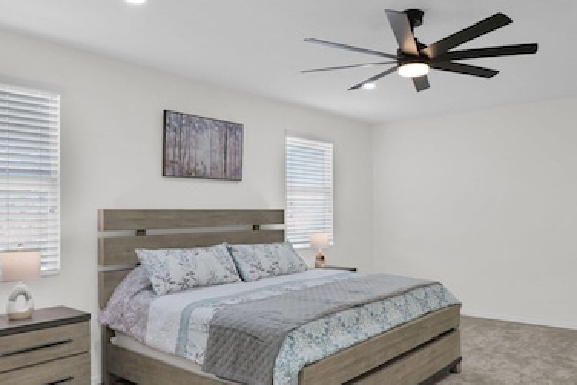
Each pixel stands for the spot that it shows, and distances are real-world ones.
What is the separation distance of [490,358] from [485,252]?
183cm

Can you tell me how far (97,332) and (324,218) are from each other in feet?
9.64

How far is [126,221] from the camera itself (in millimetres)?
3948

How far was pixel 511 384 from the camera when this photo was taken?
3236 millimetres

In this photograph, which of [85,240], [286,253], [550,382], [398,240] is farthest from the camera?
[398,240]

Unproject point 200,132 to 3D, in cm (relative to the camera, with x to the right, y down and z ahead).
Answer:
(-80, -56, 456)

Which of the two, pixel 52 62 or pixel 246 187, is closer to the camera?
pixel 52 62

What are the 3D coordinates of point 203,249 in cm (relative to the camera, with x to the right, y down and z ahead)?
(-69, 48, 403)

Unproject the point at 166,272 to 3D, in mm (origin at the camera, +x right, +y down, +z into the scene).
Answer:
(-884, 600, 3610)

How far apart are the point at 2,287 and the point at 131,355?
3.12 feet

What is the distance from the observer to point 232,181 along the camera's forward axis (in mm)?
4848

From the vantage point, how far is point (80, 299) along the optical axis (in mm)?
3781

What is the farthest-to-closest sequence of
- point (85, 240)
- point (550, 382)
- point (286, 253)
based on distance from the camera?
1. point (286, 253)
2. point (85, 240)
3. point (550, 382)

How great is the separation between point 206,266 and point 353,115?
10.2 feet

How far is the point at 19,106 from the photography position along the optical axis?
3558 mm

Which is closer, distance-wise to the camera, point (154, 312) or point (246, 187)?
point (154, 312)

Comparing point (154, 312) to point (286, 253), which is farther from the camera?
point (286, 253)

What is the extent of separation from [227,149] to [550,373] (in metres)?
3.53

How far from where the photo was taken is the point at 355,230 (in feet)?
20.8

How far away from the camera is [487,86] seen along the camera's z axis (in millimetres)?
4414

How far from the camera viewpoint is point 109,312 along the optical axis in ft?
12.2

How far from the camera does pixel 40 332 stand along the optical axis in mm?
3046

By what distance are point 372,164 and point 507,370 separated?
3648mm
